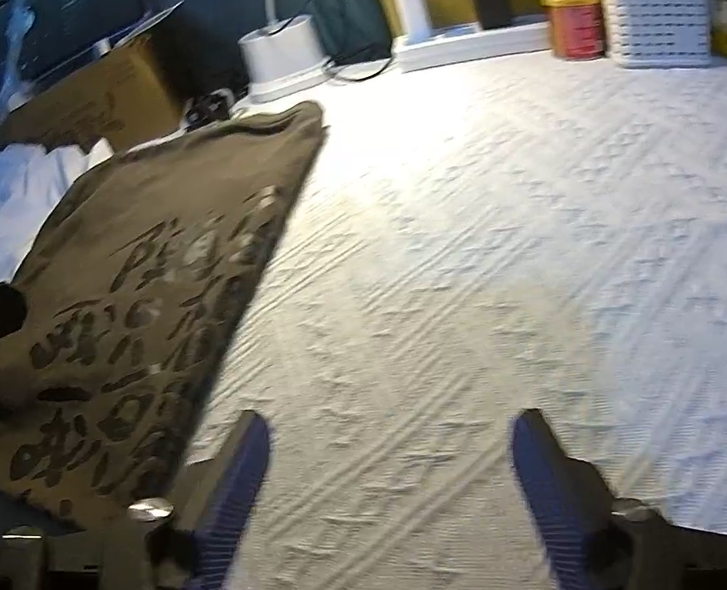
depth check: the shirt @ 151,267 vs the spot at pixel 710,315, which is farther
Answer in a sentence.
Given the shirt @ 151,267 and the spot at pixel 710,315, the farther one from the lens is the shirt @ 151,267.
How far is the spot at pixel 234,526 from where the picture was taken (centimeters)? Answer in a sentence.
The z-distance from the camera to the spot at pixel 234,526 is 8 centimeters.
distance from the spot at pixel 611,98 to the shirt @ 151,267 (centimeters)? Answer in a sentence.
Taking depth into account, the spot at pixel 611,98 and the shirt @ 151,267 are 35 centimeters apart.
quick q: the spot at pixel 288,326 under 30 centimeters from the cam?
Yes.
